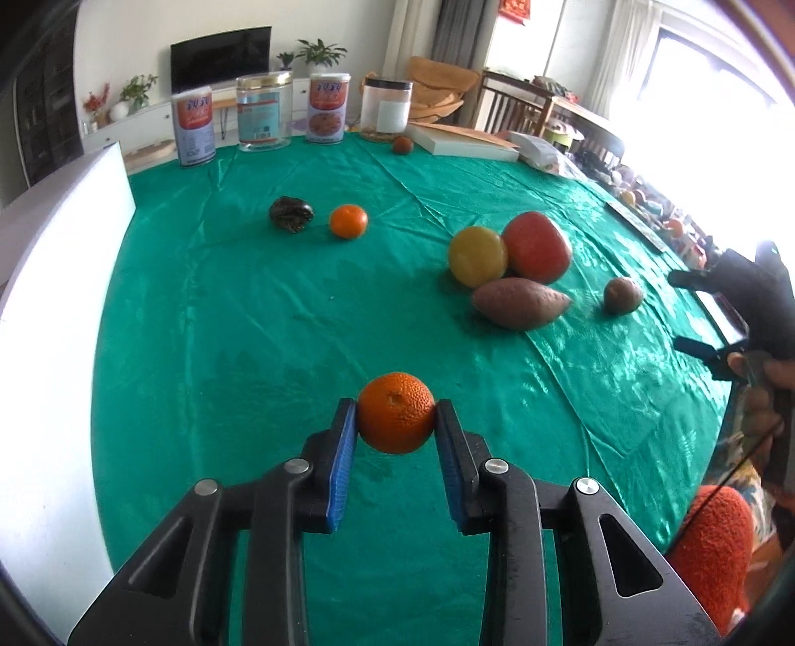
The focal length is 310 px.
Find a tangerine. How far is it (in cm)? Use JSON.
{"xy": [396, 413], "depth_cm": 10.8}
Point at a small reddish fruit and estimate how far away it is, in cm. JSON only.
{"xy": [403, 144], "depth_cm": 41.6}
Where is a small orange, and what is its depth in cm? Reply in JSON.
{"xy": [348, 221], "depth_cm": 24.9}
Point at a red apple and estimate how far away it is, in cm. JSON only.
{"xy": [537, 247], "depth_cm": 22.2}
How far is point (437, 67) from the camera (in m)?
1.701
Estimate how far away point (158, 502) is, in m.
0.108
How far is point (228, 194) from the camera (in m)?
0.292
